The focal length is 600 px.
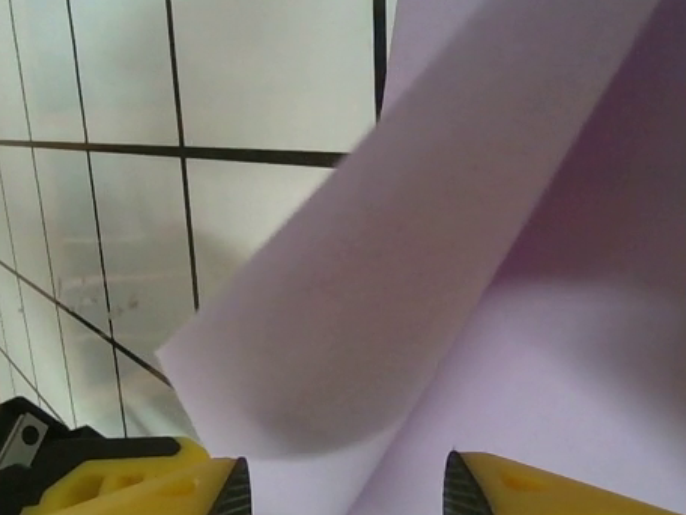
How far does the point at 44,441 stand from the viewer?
0.606ft

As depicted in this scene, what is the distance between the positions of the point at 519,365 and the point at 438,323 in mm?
18

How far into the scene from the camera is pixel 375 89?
0.135 meters

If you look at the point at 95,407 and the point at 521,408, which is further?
the point at 95,407

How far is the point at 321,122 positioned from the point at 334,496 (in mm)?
90

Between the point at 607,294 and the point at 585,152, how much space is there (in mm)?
24

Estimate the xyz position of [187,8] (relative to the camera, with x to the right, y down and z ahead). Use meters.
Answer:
(-0.050, -0.080, 0.190)

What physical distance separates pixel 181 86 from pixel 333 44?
8.0 cm

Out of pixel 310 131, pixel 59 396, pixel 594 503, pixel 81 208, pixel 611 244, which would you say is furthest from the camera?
pixel 59 396

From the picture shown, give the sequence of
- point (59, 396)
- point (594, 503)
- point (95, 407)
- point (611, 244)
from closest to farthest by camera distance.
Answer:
point (594, 503)
point (611, 244)
point (95, 407)
point (59, 396)

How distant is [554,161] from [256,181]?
0.097 metres

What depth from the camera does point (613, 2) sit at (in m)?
0.093

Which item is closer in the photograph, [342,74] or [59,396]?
[342,74]

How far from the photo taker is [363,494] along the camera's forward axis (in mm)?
166

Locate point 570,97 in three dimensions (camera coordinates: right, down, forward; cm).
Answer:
(3.9, -2.7, 10.1)

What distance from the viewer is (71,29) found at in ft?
0.889

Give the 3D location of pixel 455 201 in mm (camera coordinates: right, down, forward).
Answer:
(22, -11, 118)

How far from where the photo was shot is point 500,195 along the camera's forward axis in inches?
4.47

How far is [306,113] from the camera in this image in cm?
15.5

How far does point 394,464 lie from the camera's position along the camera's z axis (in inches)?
6.03

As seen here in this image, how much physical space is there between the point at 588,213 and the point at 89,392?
336 millimetres

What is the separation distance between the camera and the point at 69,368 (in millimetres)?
386
